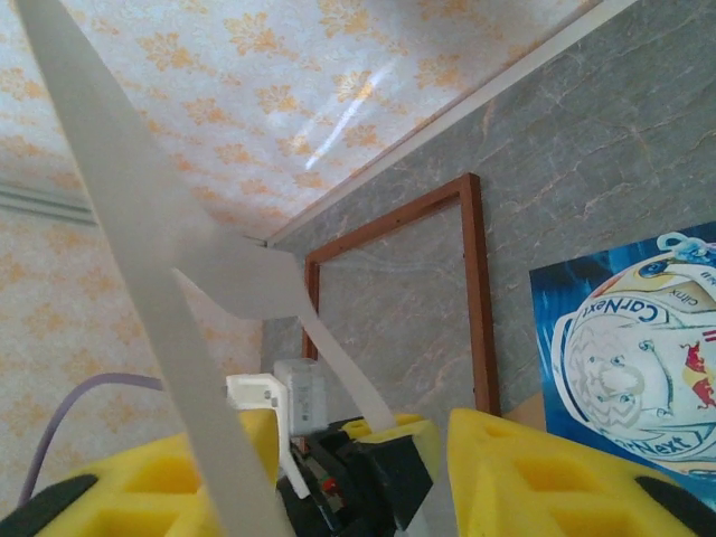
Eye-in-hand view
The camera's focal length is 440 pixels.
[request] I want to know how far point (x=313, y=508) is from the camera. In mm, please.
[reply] 261 mm
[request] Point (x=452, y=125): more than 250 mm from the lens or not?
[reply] yes
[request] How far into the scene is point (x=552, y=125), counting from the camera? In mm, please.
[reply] 390 mm
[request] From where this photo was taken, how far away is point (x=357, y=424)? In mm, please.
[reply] 321 mm
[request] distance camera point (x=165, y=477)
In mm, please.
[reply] 71 mm
